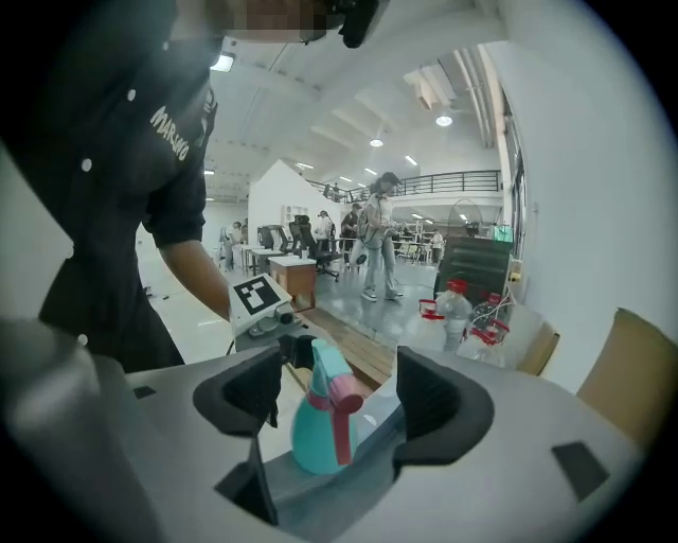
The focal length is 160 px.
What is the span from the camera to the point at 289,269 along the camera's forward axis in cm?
175.0

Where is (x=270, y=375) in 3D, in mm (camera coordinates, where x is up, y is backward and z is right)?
(-56, -69, -34)

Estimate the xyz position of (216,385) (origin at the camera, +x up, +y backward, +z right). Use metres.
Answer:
(-0.045, -0.043, -0.045)

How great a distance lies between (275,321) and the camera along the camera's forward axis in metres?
0.21

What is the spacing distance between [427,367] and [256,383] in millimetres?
76

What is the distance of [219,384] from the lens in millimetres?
44

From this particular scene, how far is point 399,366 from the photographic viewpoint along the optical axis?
75 mm

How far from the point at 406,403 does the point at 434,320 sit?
0.88 m

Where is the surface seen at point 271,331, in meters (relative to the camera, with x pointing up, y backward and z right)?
(-0.089, -0.199, -0.089)

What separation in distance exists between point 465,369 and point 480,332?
0.86 metres

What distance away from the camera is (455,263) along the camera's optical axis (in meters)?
1.04

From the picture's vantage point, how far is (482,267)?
88.2cm

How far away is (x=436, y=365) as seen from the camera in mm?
56

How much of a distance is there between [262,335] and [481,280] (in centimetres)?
130.4

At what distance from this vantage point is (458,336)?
869mm

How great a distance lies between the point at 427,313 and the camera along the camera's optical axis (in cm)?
81.0
